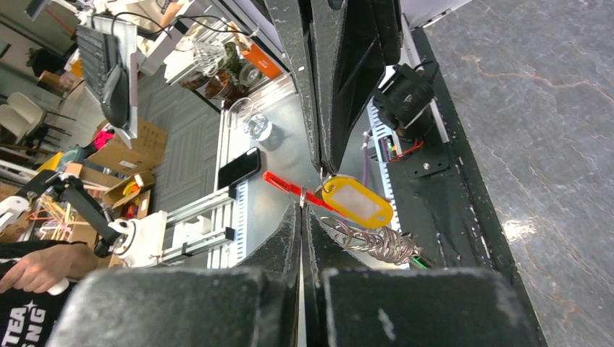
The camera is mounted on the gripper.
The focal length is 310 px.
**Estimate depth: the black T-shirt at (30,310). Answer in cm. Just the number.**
75.8

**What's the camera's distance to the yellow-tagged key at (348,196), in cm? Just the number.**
16.9

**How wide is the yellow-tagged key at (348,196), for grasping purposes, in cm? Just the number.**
1.9

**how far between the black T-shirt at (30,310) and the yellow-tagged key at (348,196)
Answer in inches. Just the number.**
38.1

